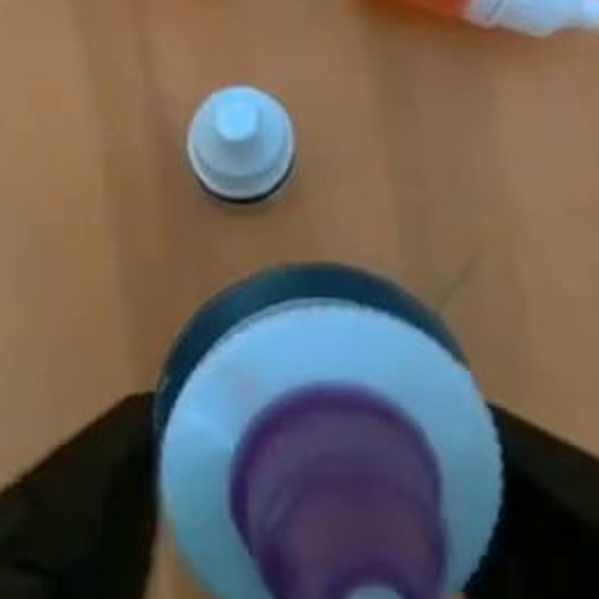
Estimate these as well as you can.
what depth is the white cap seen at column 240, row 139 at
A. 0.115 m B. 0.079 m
A
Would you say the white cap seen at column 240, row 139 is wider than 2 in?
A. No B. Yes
A
